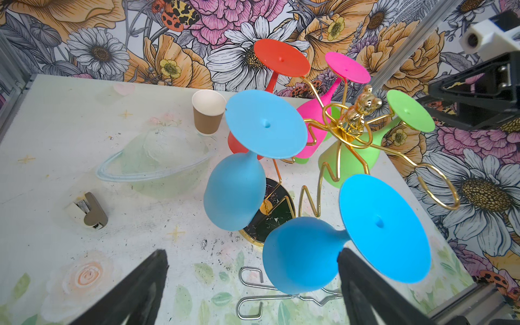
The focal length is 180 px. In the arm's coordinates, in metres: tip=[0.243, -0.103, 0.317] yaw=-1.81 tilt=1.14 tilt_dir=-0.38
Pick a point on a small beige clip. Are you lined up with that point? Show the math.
Small beige clip: at (87, 210)
Where the gripper would land, going straight down: (202, 293)
Error right in the picture ≈ -0.219 m
Error up in the picture ≈ 0.112 m
Picture right, in the arm's axes = (cos(yaw), sin(yaw)) = (cos(-1.81), sin(-1.81)) = (-0.237, -0.972)
Picture up, in the arm's axes = (-sin(yaw), cos(yaw)) = (0.972, -0.237)
Move = error right × picture right + error up × picture up = -0.219 × (-0.237, -0.972) + 0.112 × (0.972, -0.237) = (0.161, 0.186) m
New position = tip + move = (0.243, -0.103) + (0.161, 0.186) = (0.404, 0.083) m
Length of the move = √(0.161² + 0.186²) = 0.246 m
Lined up (within 0.02 m)? 0.246 ≥ 0.02, so no
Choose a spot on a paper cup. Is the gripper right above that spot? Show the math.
Paper cup: at (208, 112)
Where the gripper would land, going straight down: (202, 293)
Error right in the picture ≈ -0.046 m, ignoring height (the point only appears right of the landing spot because of the viewpoint)
Error up in the picture ≈ 0.339 m
Picture right, in the arm's axes = (cos(yaw), sin(yaw)) = (cos(-1.81), sin(-1.81)) = (-0.237, -0.972)
Picture up, in the arm's axes = (-sin(yaw), cos(yaw)) = (0.972, -0.237)
Move = error right × picture right + error up × picture up = -0.046 × (-0.237, -0.972) + 0.339 × (0.972, -0.237) = (0.340, -0.036) m
New position = tip + move = (0.243, -0.103) + (0.340, -0.036) = (0.583, -0.139) m
Length of the move = √(0.340² + (-0.036)²) = 0.342 m
Lined up (within 0.02 m)? 0.342 ≥ 0.02, so no
